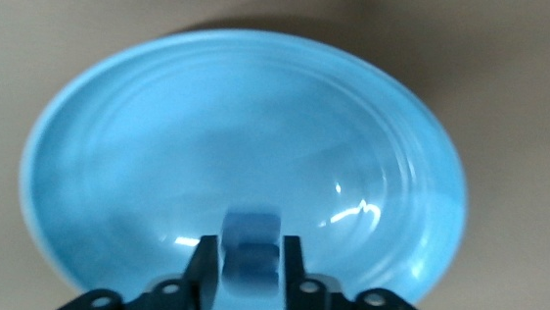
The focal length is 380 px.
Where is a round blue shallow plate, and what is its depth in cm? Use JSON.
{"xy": [190, 127], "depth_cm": 17.0}
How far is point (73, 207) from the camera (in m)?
0.183
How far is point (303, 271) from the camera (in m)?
0.130
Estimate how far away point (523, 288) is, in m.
0.229
